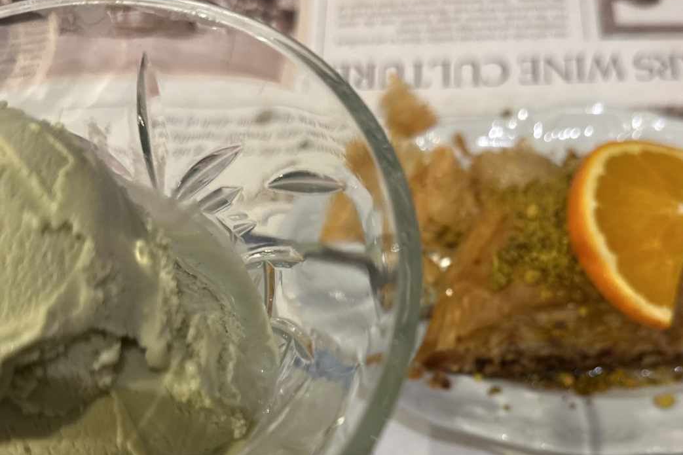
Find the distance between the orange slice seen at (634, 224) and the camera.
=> 12.7 inches.
